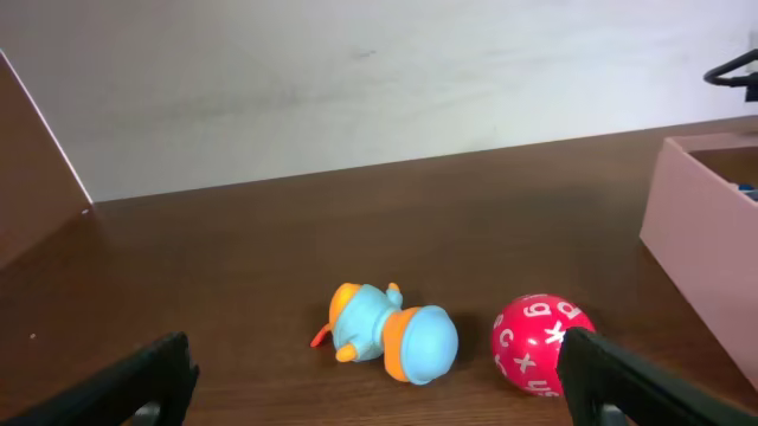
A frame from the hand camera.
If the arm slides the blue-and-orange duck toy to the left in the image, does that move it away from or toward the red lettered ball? Away from.
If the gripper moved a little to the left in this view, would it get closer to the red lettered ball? No.
